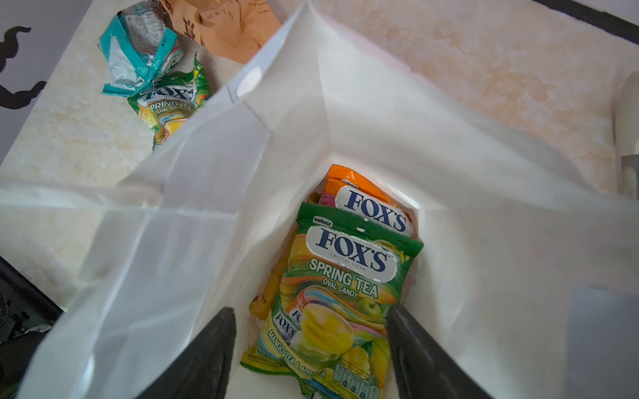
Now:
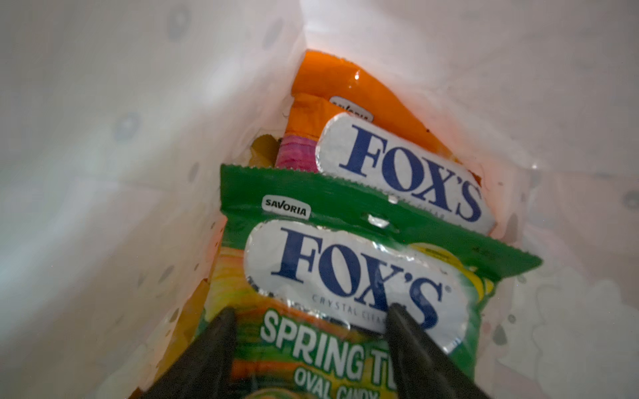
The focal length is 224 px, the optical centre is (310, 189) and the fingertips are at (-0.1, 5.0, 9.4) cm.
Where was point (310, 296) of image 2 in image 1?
[330, 254]
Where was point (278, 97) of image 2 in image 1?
[322, 179]
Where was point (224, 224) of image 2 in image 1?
[297, 226]
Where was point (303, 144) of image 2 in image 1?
[330, 196]
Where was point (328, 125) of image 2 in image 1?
[340, 189]
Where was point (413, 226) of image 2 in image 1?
[374, 232]
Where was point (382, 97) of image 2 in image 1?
[362, 180]
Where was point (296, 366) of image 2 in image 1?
[324, 278]
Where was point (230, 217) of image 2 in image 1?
[300, 223]
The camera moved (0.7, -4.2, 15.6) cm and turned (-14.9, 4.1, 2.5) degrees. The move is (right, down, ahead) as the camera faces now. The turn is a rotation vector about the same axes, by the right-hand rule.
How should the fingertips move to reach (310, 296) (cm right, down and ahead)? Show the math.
Same point in image 1: (330, 254)
Lens distortion: small
With the camera's turn undone = (330, 254) rotated by (14.9, -4.1, -2.5) degrees = (315, 193)
Parallax in y = 193 - 296 = -103 px
Pixels from centre = 193 - 189 = 4 px
Depth = (focal length · move down - pixels from centre · move ahead) / parallax = (224 · (-4.2) - 4 · 15.6) / (-103) = (-940.8 - 62.4) / (-103) = -1003.2 / (-103) = 9.7 cm
Right of the camera ≈ 0.0 cm
Down from the camera ≈ 4.4 cm
From the fingertips = (right, down, depth) - fingertips = (0.0, 4.4, 9.7) - (-0.1, 5.0, 9.4) = (0.1, -0.6, 0.3) cm
Would the fingertips close on that exact spot? maybe
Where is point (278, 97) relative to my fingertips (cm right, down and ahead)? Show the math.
Same point in image 1: (322, 179)
Lens distortion: small
With the camera's turn undone = (322, 179) rotated by (14.9, -4.1, -2.5) degrees = (304, 118)
Parallax in x = 304 - 278 = 26 px
Pixels from centre = 304 - 310 = -6 px
Depth = (focal length · move right - pixels from centre · move ahead) / parallax = (224 · 0.7 - (-6) · 15.6) / 26 = (156.8 - (-93.6)) / 26 = 250.4 / 26 = 9.6 cm
Right of the camera ≈ -1.4 cm
Down from the camera ≈ -3.7 cm
From the fingertips = (right, down, depth) - fingertips = (-1.4, -3.7, 9.6) - (-0.1, 5.0, 9.4) = (-1.3, -8.7, 0.2) cm
Would the fingertips close on that exact spot? no
